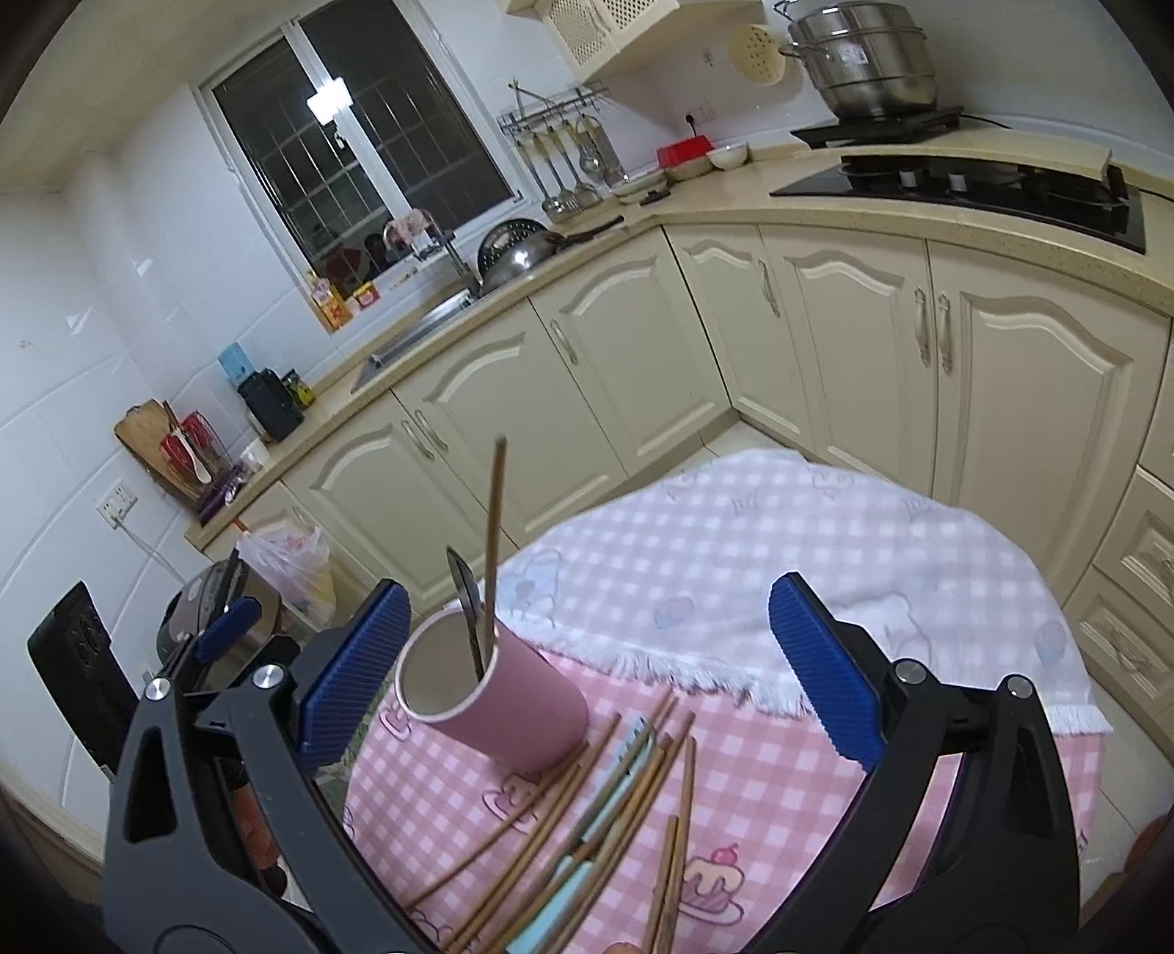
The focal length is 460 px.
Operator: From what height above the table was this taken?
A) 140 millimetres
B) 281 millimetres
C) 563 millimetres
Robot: B)
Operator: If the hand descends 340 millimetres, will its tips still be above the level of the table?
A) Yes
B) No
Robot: B)
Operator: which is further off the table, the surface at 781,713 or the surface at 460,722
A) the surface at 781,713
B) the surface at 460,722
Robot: B)
